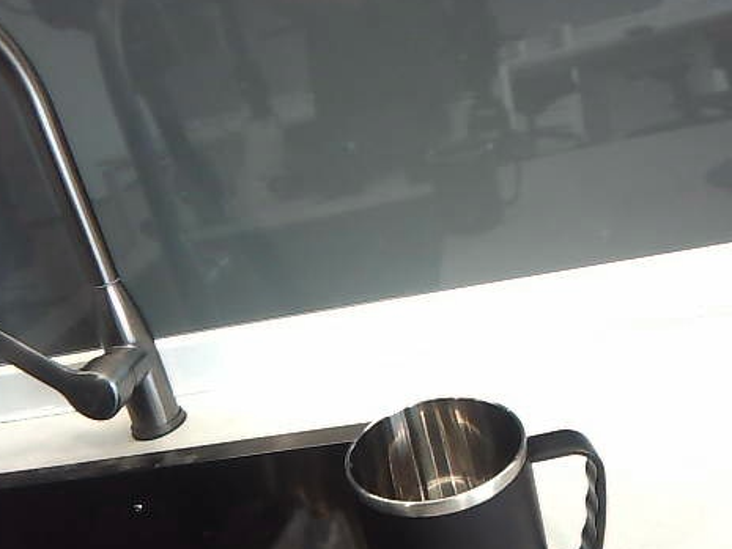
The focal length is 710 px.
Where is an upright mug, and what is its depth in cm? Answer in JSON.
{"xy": [462, 534], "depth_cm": 29.4}
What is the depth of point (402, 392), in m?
0.607
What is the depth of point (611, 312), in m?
0.627
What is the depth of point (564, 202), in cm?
62.1
